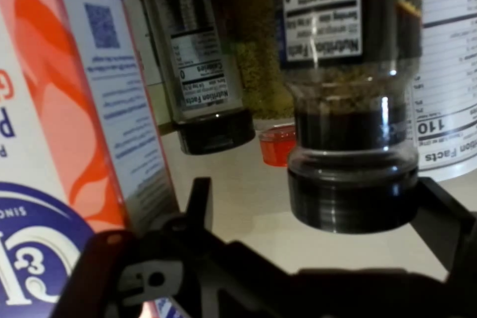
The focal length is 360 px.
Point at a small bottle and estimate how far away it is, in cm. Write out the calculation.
Pixel: (210, 115)
Endpoints: (162, 71), (228, 52)
Apparent size = √((228 − 162)² + (71 − 52)²) = 69 px
Real size ≈ 4.4 cm
Depth = focal length × real size ÷ apparent size = 360 × 4.4 ÷ 69 = 23.0 cm
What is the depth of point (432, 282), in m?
0.09
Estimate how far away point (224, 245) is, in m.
0.10
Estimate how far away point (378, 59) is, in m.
0.12
